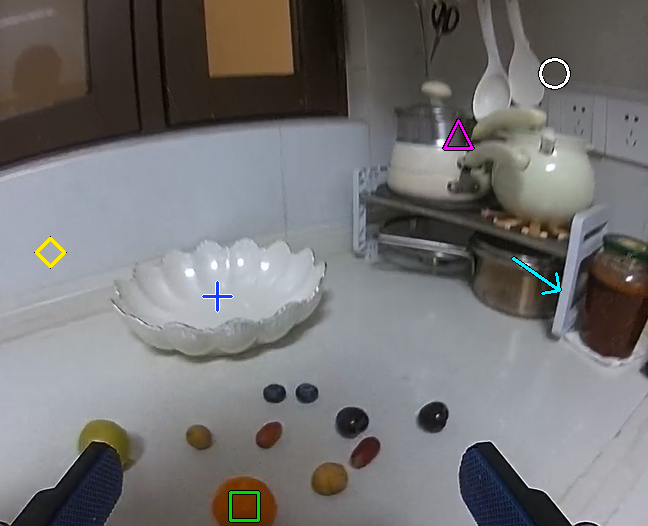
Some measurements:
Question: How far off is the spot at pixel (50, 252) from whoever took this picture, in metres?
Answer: 0.531 meters.

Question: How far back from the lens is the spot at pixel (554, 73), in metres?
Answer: 0.553 meters.

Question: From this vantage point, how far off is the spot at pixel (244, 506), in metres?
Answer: 0.241 meters.

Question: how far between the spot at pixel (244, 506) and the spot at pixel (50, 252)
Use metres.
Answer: 0.500 meters.

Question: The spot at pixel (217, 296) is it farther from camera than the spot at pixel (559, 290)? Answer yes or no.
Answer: Yes.

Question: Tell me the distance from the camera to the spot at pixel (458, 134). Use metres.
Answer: 0.600 meters.

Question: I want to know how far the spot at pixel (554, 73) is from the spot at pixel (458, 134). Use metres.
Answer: 0.211 meters.

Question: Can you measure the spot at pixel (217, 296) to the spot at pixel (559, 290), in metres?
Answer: 0.505 meters.

